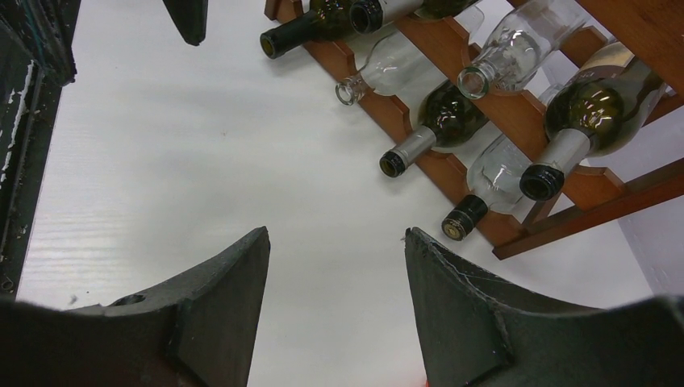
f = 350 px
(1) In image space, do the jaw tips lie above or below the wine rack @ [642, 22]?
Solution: Below.
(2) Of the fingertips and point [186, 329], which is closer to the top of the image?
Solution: The fingertips.
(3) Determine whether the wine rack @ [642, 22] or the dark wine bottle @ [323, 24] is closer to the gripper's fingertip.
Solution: The wine rack.
